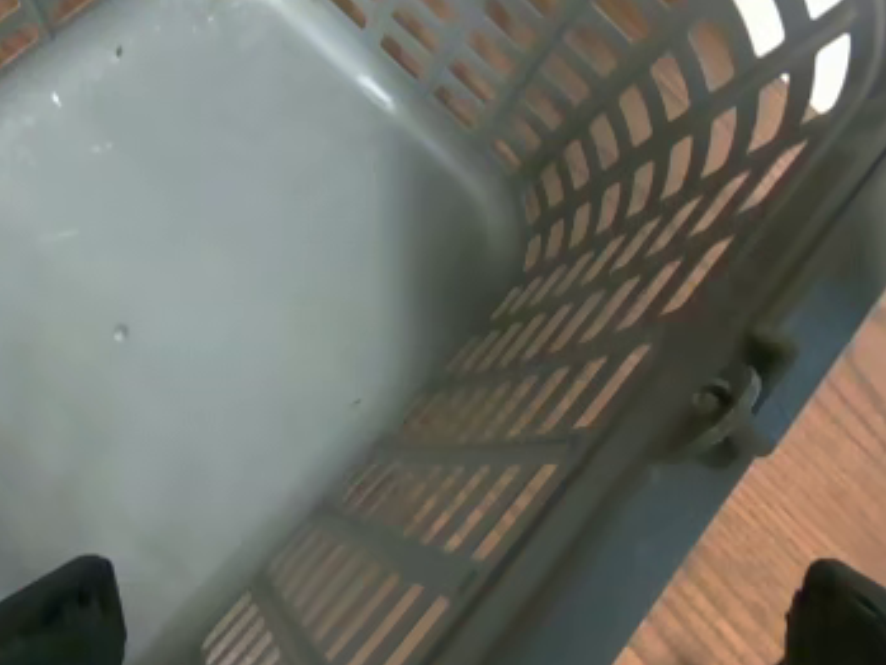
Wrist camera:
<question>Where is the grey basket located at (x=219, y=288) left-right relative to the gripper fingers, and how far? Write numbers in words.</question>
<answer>Left by eleven centimetres.</answer>
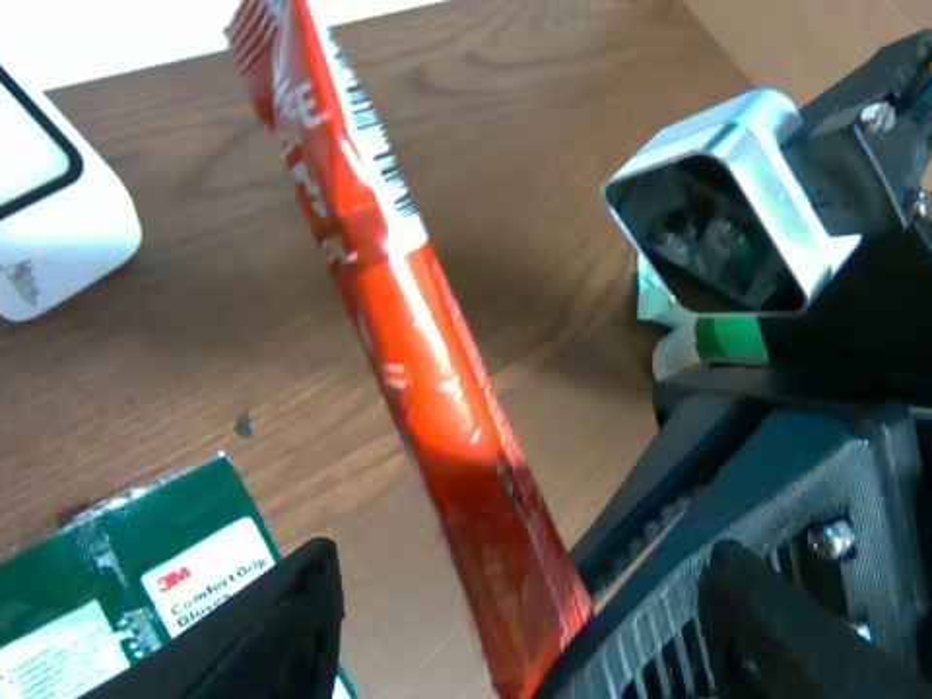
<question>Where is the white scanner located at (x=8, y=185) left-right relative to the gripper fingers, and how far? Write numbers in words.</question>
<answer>Left by twenty-six centimetres.</answer>
